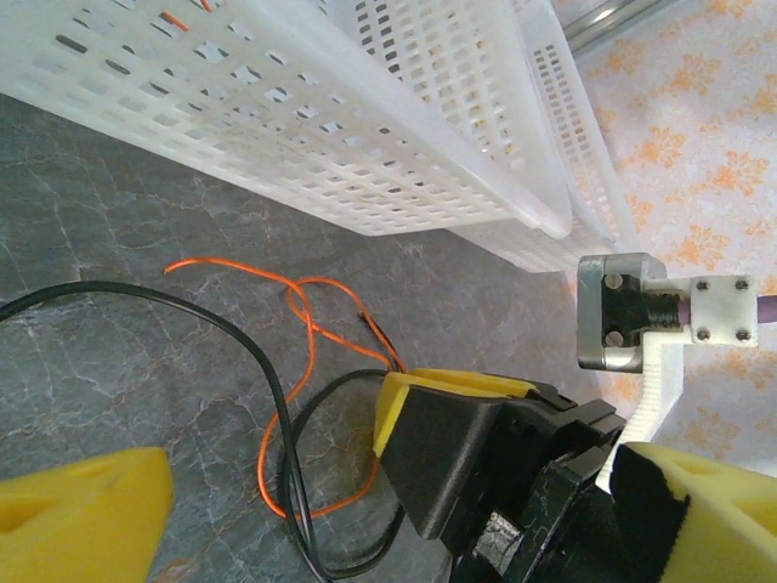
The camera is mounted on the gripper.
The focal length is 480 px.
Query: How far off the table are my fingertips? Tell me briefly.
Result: The tips are 9.1 cm up.
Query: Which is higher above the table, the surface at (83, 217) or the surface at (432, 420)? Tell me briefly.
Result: The surface at (432, 420) is higher.
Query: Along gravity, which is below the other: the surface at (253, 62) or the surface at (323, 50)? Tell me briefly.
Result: It's the surface at (253, 62).
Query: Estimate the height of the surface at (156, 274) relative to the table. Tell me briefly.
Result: Its height is 0.0 cm.
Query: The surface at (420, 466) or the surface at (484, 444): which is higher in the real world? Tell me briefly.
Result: The surface at (484, 444) is higher.
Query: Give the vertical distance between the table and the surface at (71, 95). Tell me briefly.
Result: It's 2.5 cm up.
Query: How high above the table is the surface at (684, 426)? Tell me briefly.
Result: It's 7.2 cm up.
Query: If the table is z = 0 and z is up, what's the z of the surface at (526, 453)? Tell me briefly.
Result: It's 8.4 cm up.
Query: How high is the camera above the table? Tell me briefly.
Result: It's 15.2 cm up.
